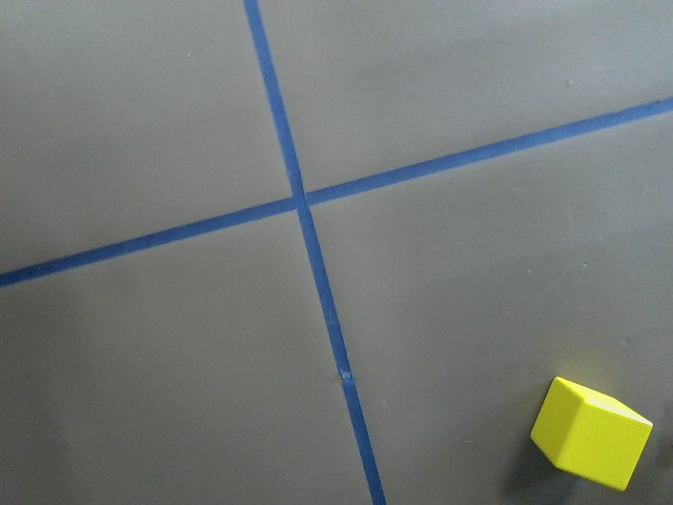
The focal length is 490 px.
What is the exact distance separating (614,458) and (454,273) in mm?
155

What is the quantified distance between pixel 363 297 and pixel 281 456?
5.28 inches

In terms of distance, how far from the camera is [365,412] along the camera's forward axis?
36.3 centimetres

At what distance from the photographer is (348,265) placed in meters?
0.358

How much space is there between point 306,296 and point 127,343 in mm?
138

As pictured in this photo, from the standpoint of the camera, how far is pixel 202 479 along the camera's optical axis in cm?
36.8

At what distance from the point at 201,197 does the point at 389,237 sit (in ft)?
0.461

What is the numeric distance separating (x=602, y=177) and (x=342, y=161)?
18.7 centimetres

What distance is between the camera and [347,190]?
0.355 metres

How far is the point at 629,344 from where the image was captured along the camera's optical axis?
35.6 cm

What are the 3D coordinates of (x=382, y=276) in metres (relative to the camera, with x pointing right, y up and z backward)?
(0.033, -0.015, -0.358)

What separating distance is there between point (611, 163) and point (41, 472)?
1.580ft

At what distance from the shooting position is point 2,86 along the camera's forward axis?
0.356 meters

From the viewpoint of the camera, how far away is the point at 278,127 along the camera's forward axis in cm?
35.3

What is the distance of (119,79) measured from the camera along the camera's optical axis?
0.354m

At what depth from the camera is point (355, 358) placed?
0.361 meters

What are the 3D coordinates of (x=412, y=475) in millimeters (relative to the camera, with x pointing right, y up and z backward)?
(56, -164, -365)

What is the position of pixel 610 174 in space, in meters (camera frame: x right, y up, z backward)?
(0.196, 0.058, -0.350)
